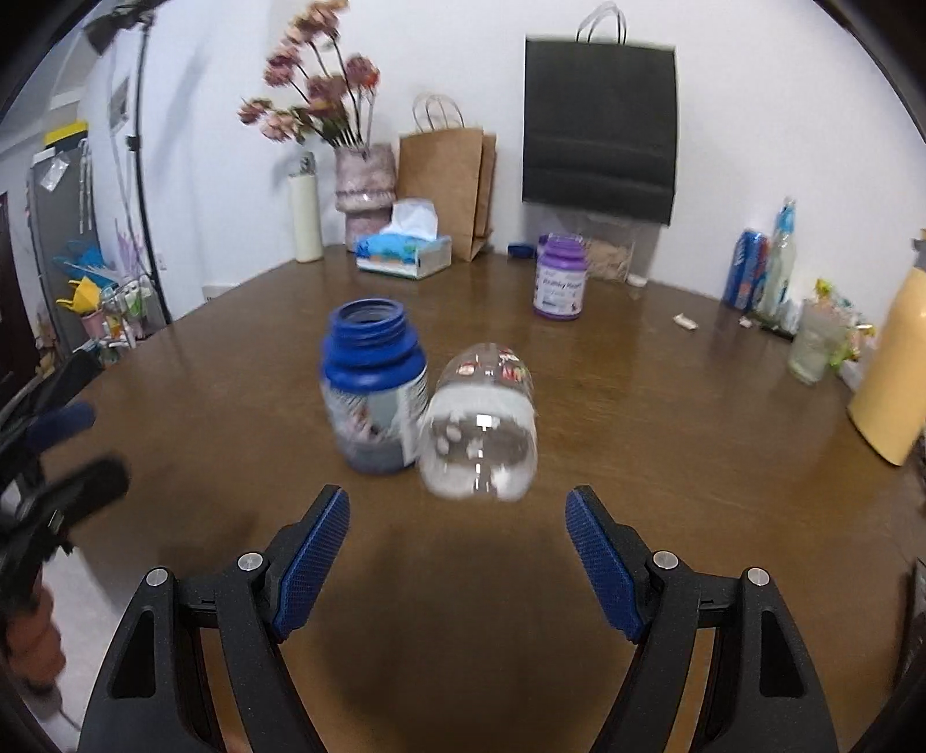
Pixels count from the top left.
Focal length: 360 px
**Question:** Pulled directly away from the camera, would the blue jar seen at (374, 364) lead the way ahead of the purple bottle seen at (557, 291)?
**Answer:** no

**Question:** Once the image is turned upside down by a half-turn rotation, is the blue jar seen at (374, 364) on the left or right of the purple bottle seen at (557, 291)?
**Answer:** right

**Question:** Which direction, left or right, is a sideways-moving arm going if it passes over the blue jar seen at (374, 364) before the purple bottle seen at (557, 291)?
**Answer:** right

